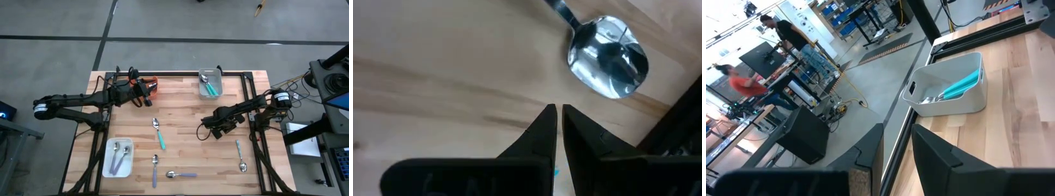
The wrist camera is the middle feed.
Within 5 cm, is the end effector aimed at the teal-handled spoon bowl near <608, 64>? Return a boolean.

True

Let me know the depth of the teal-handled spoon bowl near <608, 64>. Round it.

Roughly 11 cm.

